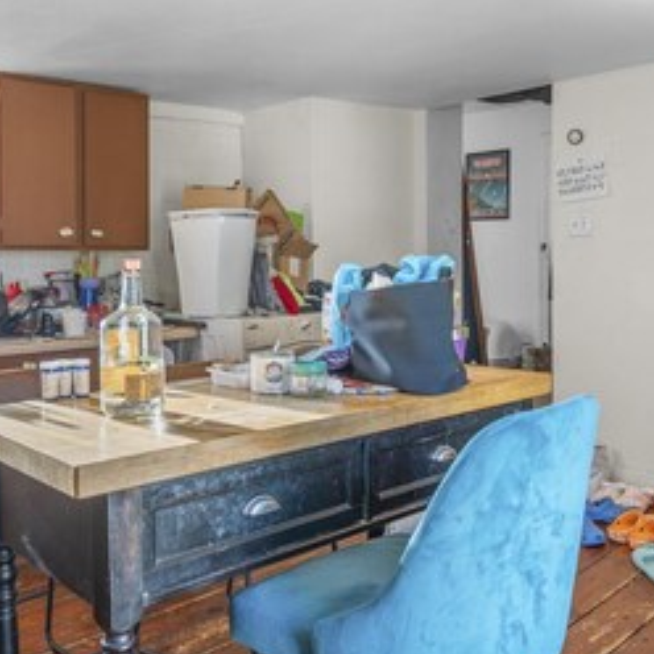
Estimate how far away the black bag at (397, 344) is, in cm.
171.0
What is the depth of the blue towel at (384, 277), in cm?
186.6
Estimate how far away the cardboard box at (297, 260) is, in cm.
456.2
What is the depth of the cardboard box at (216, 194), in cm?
447.7
